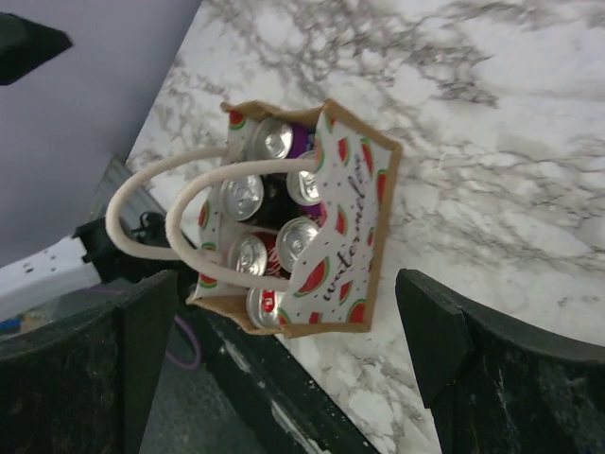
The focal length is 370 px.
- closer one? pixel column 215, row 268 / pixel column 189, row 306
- pixel column 215, row 268
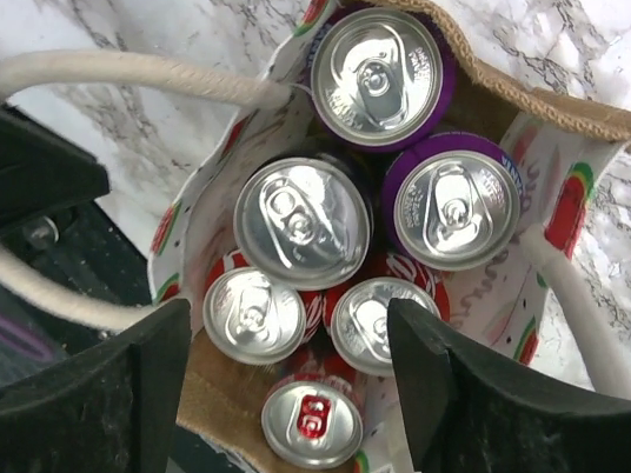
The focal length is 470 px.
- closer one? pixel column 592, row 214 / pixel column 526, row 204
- pixel column 526, row 204
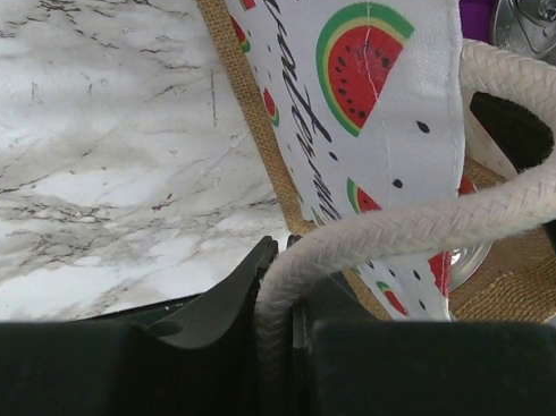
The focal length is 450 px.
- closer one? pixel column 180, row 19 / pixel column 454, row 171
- pixel column 454, row 171
